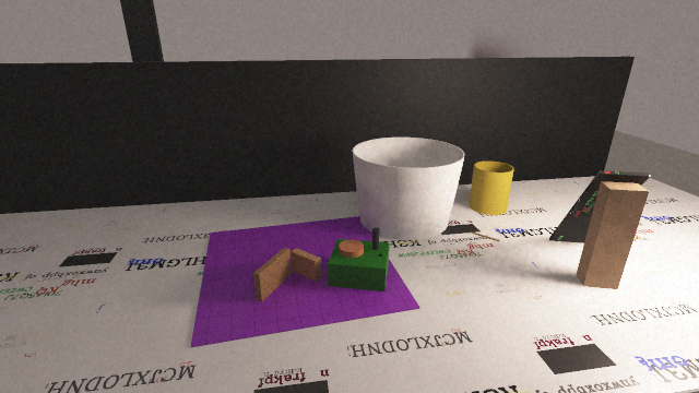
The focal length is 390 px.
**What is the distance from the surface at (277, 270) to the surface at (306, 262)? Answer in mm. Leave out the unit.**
48

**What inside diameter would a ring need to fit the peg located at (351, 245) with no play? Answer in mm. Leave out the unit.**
41

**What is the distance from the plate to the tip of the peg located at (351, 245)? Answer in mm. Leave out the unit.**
11

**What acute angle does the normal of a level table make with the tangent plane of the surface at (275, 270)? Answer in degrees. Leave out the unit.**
1

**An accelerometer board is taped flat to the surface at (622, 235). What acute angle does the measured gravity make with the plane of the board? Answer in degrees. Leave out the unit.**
0

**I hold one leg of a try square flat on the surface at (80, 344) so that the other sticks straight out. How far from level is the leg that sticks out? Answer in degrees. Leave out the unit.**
90

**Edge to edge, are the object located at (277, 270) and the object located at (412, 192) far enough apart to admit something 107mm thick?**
Yes.

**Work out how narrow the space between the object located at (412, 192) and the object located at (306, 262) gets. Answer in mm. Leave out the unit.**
177

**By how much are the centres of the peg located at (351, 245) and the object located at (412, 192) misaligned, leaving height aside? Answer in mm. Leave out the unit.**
239

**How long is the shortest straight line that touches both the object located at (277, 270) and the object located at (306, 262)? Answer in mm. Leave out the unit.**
6

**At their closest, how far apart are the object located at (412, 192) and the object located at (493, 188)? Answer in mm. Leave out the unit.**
68

